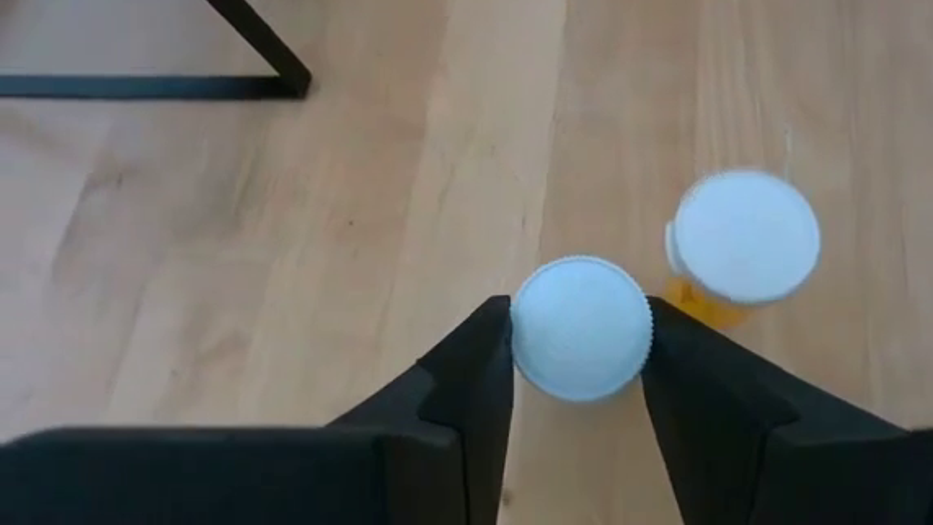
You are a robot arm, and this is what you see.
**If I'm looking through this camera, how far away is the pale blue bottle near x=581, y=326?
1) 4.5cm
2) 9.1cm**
2

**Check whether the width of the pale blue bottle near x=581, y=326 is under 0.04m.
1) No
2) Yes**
2

